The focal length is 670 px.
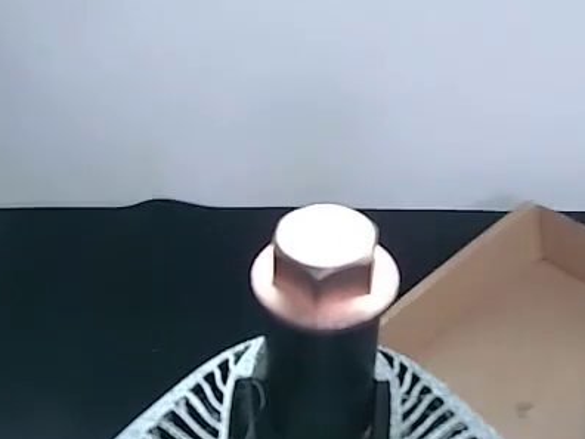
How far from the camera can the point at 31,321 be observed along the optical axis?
0.478 meters

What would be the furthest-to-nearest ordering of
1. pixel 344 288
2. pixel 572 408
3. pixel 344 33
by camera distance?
pixel 344 33 > pixel 572 408 > pixel 344 288

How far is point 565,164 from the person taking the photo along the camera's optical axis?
1.349 feet

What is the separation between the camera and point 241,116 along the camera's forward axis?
459 mm

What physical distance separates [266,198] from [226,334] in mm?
120

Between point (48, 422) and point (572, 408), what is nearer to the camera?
point (572, 408)

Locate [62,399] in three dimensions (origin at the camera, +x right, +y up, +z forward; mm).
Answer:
(-140, -110, 417)

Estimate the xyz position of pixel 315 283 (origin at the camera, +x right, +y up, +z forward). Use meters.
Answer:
(0.003, -0.009, 0.099)

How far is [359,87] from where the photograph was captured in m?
0.419

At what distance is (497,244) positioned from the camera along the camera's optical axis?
37.5 cm

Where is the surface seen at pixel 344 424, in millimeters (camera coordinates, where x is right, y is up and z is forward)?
(9, -37, 118)

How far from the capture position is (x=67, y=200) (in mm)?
565

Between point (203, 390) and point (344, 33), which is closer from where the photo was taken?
point (203, 390)

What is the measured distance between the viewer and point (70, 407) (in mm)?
410

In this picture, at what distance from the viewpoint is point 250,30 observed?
0.414 metres

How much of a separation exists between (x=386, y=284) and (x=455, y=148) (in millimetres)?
337

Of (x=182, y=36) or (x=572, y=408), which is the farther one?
(x=182, y=36)

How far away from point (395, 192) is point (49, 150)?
267 mm

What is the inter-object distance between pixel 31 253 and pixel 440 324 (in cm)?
33.5

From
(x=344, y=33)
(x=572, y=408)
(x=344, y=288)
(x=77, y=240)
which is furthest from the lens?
(x=77, y=240)

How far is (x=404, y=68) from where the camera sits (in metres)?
0.400

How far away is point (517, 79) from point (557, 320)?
0.457 ft

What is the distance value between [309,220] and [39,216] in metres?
0.513
